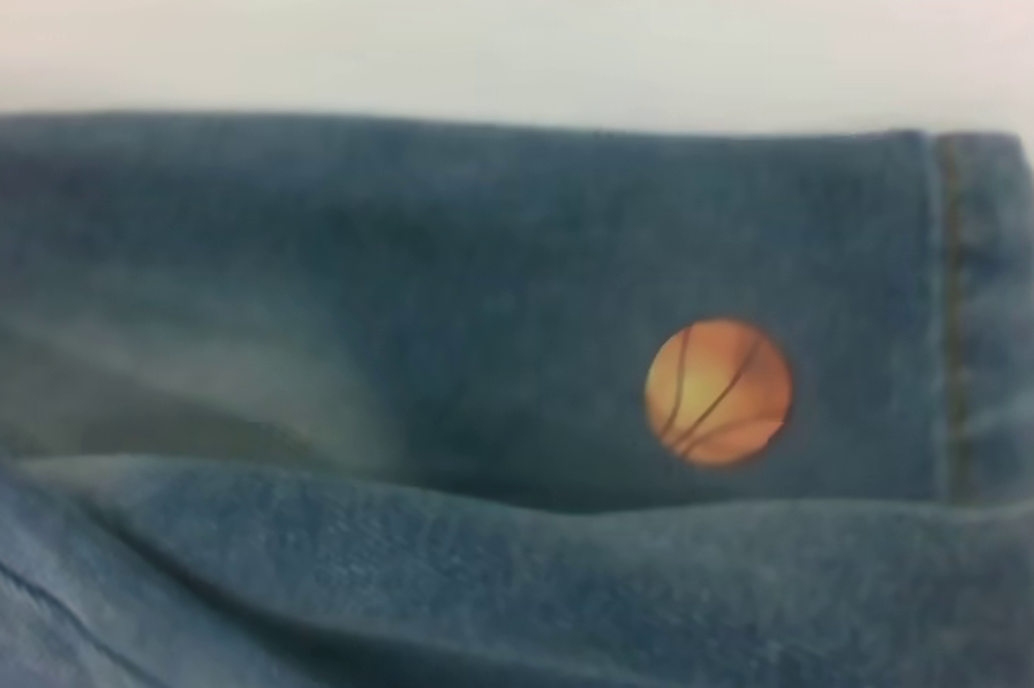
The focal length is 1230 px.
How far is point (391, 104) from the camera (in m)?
0.288
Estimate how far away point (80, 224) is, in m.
0.306
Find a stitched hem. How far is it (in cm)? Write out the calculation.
Pixel: (980, 309)
Opposite edges: (984, 134), (1004, 499)
Size in the image = √((1004 − 984)² + (499 − 134)²) = 366 px
Real size ≈ 7.4 cm
Depth = focal length × real size ÷ size in the image = 1230 × 7.4 ÷ 366 = 24.9 cm
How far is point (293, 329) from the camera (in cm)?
28.7
